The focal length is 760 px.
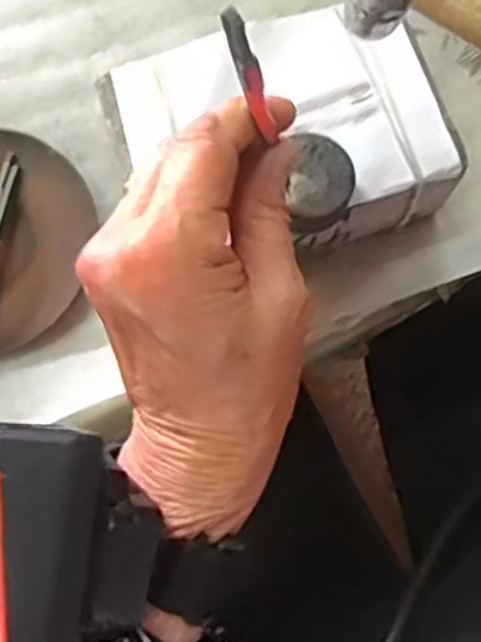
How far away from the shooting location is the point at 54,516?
0.20 meters

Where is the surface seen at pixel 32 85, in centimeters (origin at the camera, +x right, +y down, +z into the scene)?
(-11.2, -12.7, 39.6)

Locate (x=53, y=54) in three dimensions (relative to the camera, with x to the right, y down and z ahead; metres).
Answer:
(-0.103, -0.146, 0.402)

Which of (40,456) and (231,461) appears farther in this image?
(231,461)

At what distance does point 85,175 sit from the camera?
0.38 m

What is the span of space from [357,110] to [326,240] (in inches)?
2.41

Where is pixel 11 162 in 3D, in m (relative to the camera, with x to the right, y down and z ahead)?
(-0.115, -0.080, 0.372)

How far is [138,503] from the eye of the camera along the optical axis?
220mm

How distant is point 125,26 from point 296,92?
12.9 cm

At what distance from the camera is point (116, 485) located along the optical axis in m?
0.22

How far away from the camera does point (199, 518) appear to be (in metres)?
0.23

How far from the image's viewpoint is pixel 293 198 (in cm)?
30.4

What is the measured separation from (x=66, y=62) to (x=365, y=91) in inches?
6.68

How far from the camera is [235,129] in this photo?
0.731 feet

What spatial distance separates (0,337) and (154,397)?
0.493ft

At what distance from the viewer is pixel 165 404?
0.748 ft

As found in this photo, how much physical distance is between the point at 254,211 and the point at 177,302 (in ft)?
0.15

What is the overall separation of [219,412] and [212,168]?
7.0 cm

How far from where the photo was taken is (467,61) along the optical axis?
41.1 centimetres
